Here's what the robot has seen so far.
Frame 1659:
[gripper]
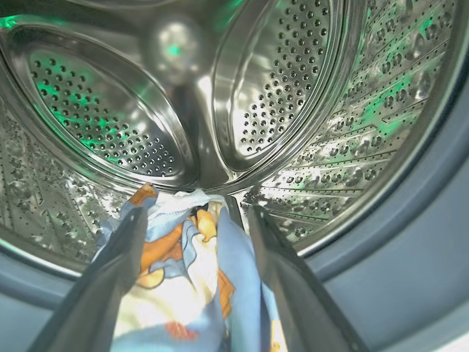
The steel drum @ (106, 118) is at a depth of 15.9 inches.
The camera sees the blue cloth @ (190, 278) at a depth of 6.3 inches.
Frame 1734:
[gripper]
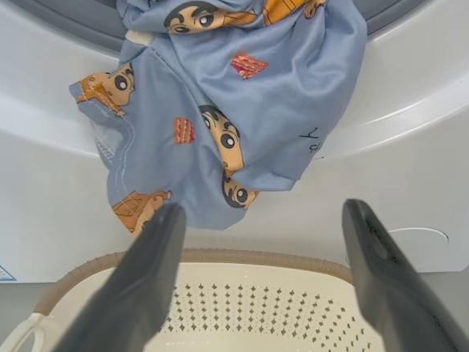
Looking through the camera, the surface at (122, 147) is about 10.0 inches away.
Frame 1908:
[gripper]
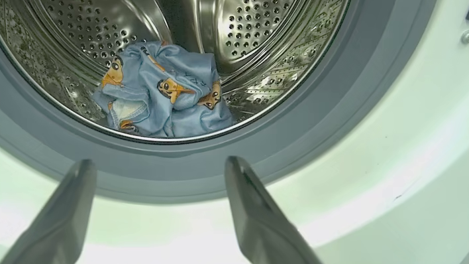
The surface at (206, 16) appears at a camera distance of 21.4 inches.
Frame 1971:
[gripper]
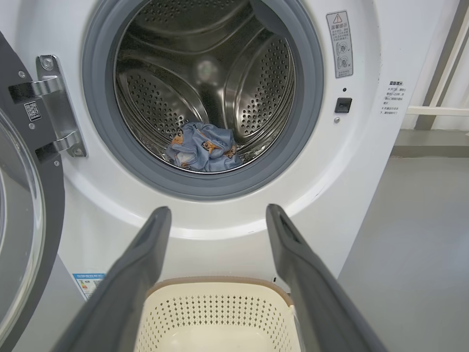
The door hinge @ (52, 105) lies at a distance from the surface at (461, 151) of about 70.1 inches.
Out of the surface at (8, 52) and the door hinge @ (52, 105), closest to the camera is the surface at (8, 52).
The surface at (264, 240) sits 18.3 inches from the camera.
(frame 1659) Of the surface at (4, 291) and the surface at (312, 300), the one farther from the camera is the surface at (4, 291).
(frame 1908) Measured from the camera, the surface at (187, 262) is 12.6 inches away.
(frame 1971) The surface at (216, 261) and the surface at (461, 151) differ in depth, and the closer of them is the surface at (216, 261).
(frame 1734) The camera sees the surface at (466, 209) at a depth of 13.9 inches.
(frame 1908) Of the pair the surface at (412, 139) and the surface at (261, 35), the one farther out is the surface at (261, 35).
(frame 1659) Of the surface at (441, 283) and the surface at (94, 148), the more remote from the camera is the surface at (94, 148).
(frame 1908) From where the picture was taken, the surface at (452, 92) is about 10.3 inches away.
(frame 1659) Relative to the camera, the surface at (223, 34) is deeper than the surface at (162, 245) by 6.5 inches.
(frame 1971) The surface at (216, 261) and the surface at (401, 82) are 17.1 inches apart.
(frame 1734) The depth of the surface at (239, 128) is 8.0 inches.
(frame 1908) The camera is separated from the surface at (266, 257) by 3.1 inches.
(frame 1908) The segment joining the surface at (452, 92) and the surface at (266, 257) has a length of 9.5 inches.
